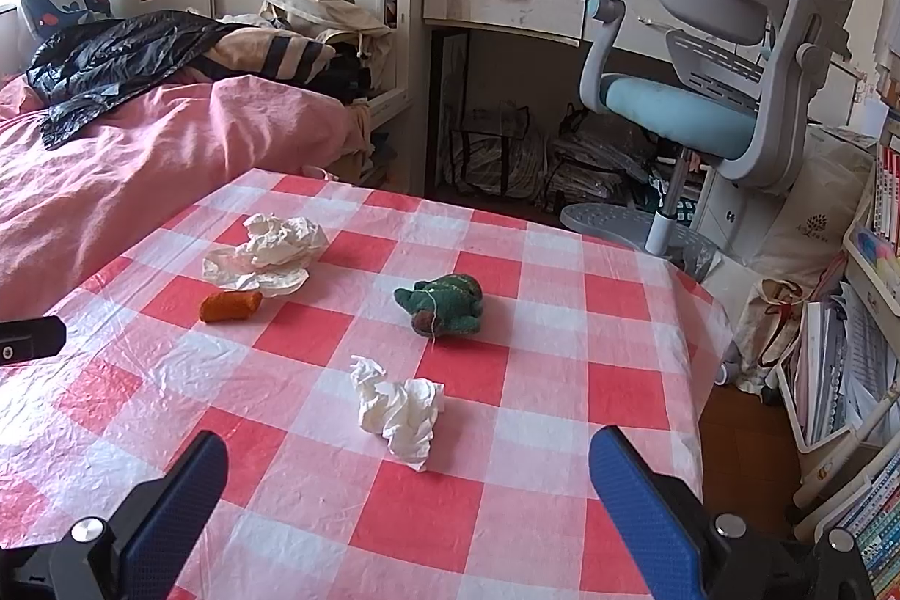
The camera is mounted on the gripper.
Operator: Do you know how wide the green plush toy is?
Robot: Roughly 55 millimeters.
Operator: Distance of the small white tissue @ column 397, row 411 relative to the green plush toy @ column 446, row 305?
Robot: Roughly 91 millimeters.
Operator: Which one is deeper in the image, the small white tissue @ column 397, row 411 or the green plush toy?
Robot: The green plush toy.
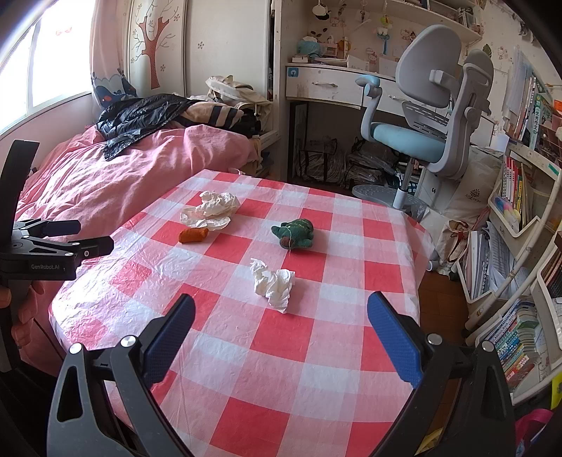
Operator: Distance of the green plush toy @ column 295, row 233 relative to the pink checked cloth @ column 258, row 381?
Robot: Roughly 197 millimeters.
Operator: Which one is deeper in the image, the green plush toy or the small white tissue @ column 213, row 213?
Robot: The small white tissue.
